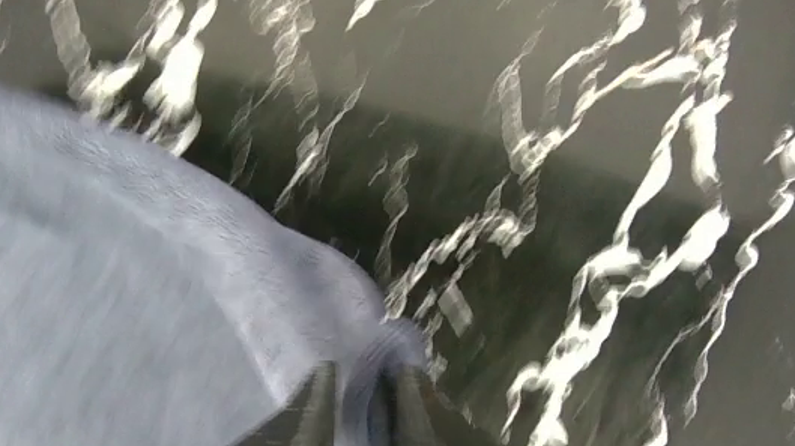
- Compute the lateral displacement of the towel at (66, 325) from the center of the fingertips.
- Left 5.2 in
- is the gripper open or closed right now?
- it looks closed or nearly closed, though the blur makes it hard to be certain.
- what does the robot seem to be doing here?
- it looks like it's handling a piece of cloth, maybe to fold or move it.
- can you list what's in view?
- there's a pale bluish-purple cloth, a dark grey surface with wavy bright white streaks, and the gripper tips at the bottom edge.
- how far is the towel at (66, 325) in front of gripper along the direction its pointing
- 3.0 in
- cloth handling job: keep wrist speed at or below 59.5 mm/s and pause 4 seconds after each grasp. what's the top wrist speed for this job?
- 59.5 mm/s
